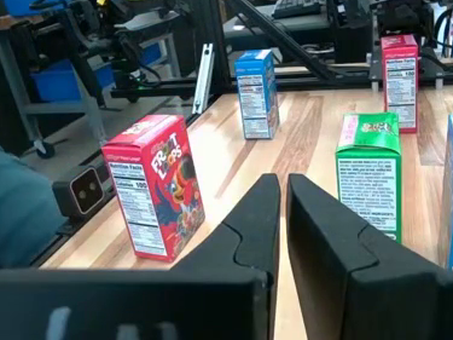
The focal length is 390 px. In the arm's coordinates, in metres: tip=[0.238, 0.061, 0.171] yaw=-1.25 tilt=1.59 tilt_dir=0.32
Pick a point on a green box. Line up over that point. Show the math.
Green box: at (369, 163)
Going straight down, the gripper lands: below the image
Offset right in the image: about 0.061 m
Offset up in the image: about 0.137 m
Image right, in the arm's axes = (cos(yaw), sin(yaw)) = (cos(-1.25), sin(-1.25)) = (0.315, -0.949)
Image up, in the arm's axes = (-sin(yaw), cos(yaw)) = (0.949, 0.315)
Move = offset right * image right + offset up * image up = 0.061 * (0.315, -0.949) + 0.137 * (0.949, 0.315) = (0.149, -0.015) m
Target = tip + move = (0.238, 0.061) + (0.149, -0.015) = (0.387, 0.046) m
Length of the move = sqrt(0.149^2 + (-0.015)^2) = 0.150 m
Lined up already (within 0.02 m)? 0.150 >= 0.02, so no
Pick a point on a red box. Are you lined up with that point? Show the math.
Red box: at (149, 159)
Going straight down, the gripper lands: below the image
Offset right in the image: about -0.104 m
Offset up in the image: about 0.204 m
Image right, in the arm's axes = (cos(yaw), sin(yaw)) = (cos(-1.25), sin(-1.25)) = (0.315, -0.949)
Image up, in the arm's axes = (-sin(yaw), cos(yaw)) = (0.949, 0.315)
Move = offset right * image right + offset up * image up = -0.104 * (0.315, -0.949) + 0.204 * (0.949, 0.315) = (0.161, 0.163) m
Target = tip + move = (0.238, 0.061) + (0.161, 0.163) = (0.399, 0.224) m
Length of the move = sqrt(0.161^2 + 0.163^2) = 0.229 m
Lined up (within 0.02 m)? 0.229 >= 0.02, so no
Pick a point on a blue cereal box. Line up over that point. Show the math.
Blue cereal box: at (256, 81)
Going straight down, the gripper lands: below the image
Offset right in the image: about -0.008 m
Offset up in the image: about 0.443 m
Image right, in the arm's axes = (cos(yaw), sin(yaw)) = (cos(-1.25), sin(-1.25)) = (0.315, -0.949)
Image up, in the arm's axes = (-sin(yaw), cos(yaw)) = (0.949, 0.315)
Move = offset right * image right + offset up * image up = -0.008 * (0.315, -0.949) + 0.443 * (0.949, 0.315) = (0.418, 0.147) m
Target = tip + move = (0.238, 0.061) + (0.418, 0.147) = (0.656, 0.208) m
Length of the move = sqrt(0.418^2 + 0.147^2) = 0.443 m
Lined up already (within 0.02 m)? 0.443 >= 0.02, so no
